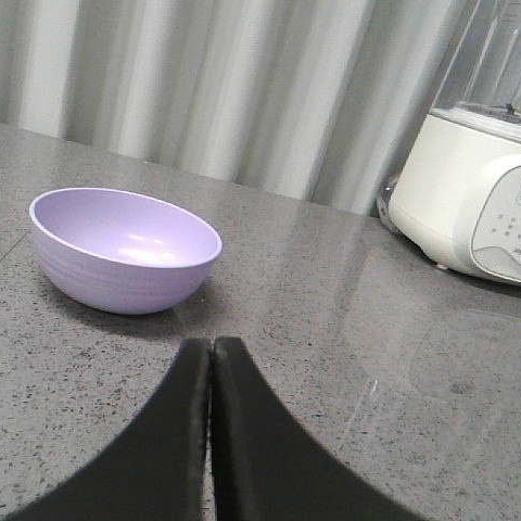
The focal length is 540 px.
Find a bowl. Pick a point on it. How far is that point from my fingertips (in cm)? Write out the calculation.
Where the fingertips would meet: at (215, 380), depth: about 12.0 cm
Bowl: at (131, 274), depth: about 32.9 cm
Ahead = object depth - fingertip depth = 32.9 - 12.0 = 20.9 cm
Right of the fingertips: about -5.1 cm
Down from the fingertips: about -1.3 cm
Total distance = sqrt(ahead^2 + right^2 + down^2) = sqrt(20.9^2 + (-5.1)^2 + (-1.3)^2) = 21.6 cm
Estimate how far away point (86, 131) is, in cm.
81.1
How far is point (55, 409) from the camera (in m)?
0.284
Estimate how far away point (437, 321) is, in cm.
52.3
